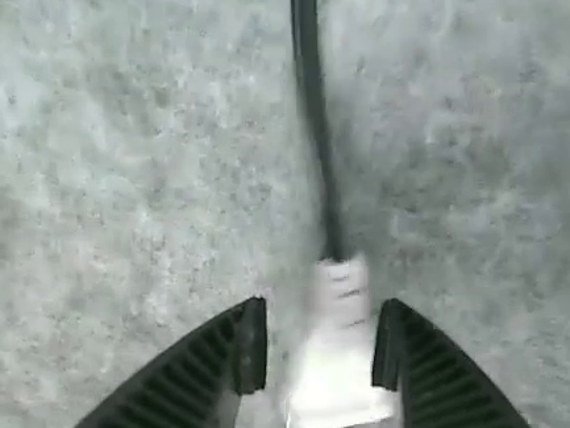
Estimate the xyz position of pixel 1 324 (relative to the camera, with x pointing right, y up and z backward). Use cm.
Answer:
(-7.0, -2.7, -15.0)

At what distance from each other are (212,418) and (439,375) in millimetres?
39

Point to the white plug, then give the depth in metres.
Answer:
(336,374), 0.149 metres

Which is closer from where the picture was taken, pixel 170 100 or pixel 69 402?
pixel 170 100

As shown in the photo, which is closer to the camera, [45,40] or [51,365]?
[45,40]

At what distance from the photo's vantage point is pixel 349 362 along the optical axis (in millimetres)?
148

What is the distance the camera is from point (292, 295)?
0.146m

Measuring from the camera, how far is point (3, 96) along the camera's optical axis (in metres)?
0.133

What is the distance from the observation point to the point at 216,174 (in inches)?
5.40

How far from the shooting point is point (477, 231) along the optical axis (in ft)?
0.459

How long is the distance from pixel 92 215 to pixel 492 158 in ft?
0.305

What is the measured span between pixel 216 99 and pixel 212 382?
6.2 cm

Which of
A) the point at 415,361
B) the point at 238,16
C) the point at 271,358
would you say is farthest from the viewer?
the point at 271,358

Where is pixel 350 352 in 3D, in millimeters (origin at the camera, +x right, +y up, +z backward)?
(16, -34, -147)

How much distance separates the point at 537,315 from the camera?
0.481ft

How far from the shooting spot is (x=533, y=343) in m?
0.149

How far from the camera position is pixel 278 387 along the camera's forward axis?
0.154m

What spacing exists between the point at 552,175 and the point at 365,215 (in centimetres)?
4.3
